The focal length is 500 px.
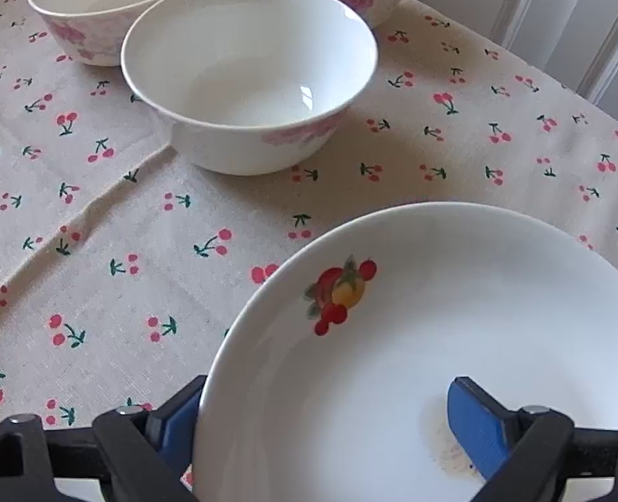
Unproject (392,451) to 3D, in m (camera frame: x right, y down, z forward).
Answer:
(0.026, 0.063, 0.144)

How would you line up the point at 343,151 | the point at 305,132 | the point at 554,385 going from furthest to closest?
1. the point at 343,151
2. the point at 305,132
3. the point at 554,385

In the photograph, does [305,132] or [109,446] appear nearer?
[109,446]

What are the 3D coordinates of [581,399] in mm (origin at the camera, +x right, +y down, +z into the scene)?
(101, 55, 156)

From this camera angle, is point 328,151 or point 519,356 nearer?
point 519,356

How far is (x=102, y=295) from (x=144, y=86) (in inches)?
3.53

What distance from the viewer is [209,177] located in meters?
0.228

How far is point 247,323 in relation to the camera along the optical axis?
0.140m

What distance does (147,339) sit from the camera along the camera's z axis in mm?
184

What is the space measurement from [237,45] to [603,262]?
0.647ft

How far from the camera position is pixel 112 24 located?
220mm

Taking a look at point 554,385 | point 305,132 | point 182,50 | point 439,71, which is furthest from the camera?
point 439,71

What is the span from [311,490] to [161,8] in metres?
0.212

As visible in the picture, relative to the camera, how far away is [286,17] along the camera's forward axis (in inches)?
9.15

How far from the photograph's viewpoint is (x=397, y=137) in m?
0.253

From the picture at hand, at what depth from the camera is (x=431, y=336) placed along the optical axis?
163mm

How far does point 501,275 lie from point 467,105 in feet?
0.473

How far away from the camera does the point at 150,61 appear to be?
20.4 centimetres

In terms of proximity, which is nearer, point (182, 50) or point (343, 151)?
point (182, 50)

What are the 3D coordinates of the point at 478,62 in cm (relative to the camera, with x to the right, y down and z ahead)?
(11.1, -12.7, 29.9)

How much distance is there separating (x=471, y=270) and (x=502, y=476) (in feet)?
0.337

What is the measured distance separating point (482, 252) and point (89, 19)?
0.703 feet

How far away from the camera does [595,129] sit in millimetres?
278
